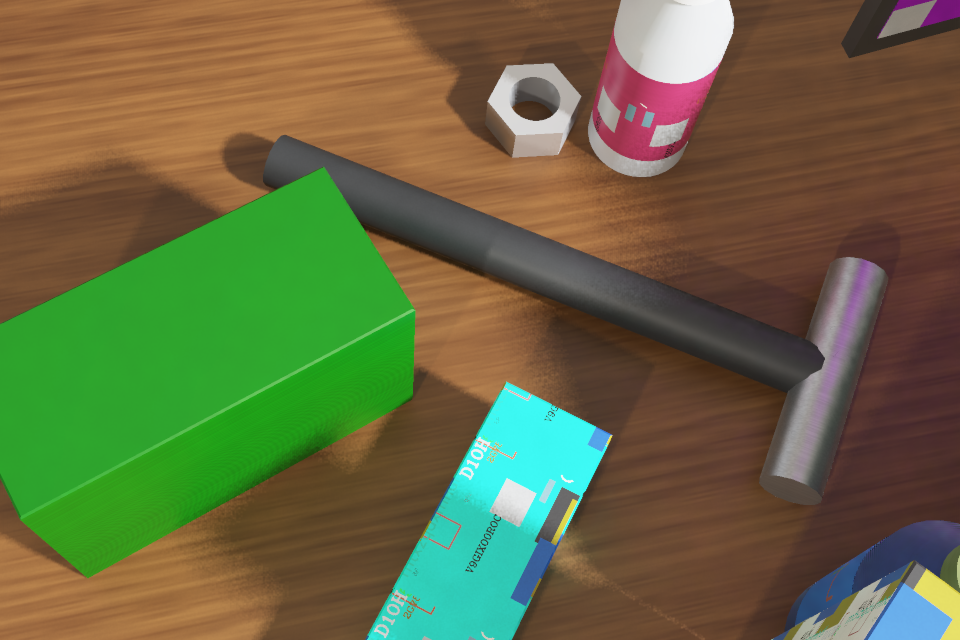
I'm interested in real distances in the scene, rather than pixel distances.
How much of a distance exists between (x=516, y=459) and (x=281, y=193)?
0.455 ft

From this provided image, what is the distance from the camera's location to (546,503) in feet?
1.586

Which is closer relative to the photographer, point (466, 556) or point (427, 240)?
point (466, 556)

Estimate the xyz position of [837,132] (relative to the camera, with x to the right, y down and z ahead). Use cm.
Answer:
(17.6, -9.2, 60.6)

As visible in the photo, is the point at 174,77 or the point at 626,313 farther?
the point at 174,77

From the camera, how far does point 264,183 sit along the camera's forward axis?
563 mm

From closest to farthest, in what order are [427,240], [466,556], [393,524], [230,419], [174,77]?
[230,419] → [466,556] → [393,524] → [427,240] → [174,77]

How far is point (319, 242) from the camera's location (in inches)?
17.93

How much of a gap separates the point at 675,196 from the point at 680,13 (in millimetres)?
116

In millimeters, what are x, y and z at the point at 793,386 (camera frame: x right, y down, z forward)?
(135, 29, 532)

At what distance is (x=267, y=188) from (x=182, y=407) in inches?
6.82

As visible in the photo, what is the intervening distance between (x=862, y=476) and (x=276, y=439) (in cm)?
25.3

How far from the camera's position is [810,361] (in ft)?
1.735

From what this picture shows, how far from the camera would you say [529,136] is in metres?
0.572

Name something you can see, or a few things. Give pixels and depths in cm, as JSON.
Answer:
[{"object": "hammer", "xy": [643, 306], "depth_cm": 53.6}]

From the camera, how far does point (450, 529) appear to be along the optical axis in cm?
47.7

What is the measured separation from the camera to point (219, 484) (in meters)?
0.491

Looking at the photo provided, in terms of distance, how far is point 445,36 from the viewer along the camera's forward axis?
0.614 metres
